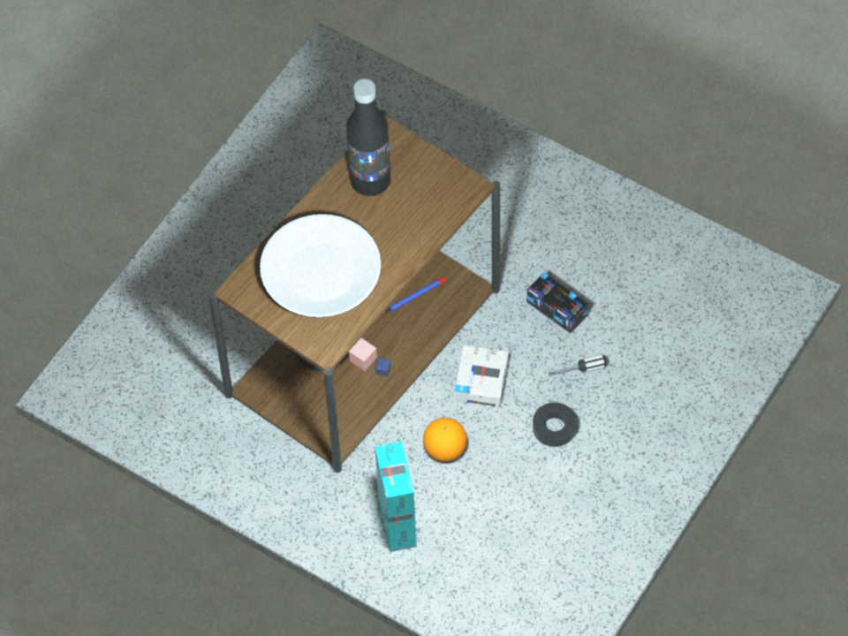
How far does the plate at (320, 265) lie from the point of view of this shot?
4.12 metres.
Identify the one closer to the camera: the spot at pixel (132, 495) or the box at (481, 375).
The box at (481, 375).
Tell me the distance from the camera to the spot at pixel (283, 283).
4.10 metres.
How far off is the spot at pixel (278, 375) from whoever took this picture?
4.36 metres.
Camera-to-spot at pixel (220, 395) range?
4.36 metres.
